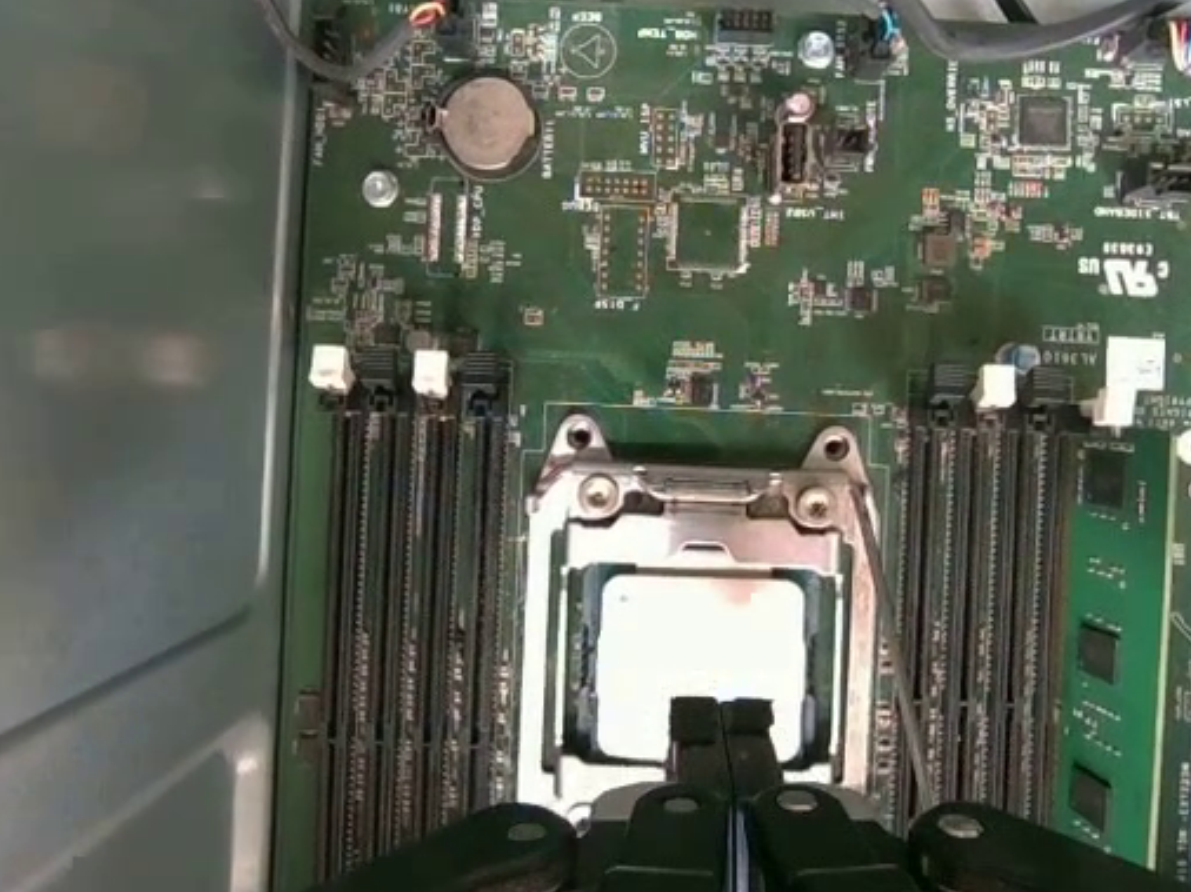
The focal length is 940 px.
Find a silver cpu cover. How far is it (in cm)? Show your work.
Pixel: (679, 580)
Edges: (526, 613), (874, 627)
Span in the image = sqrt((874 - 526)^2 + (627 - 613)^2) = 348 px
Physical span ≈ 7.5 cm
Distance = focal length * physical span / span in the image = 940 * 7.5 / 348 = 20.3 cm
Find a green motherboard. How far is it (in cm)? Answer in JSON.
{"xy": [735, 236], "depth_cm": 20.5}
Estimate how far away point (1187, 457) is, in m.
0.206
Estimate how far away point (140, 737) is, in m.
0.151
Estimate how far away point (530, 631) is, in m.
0.201
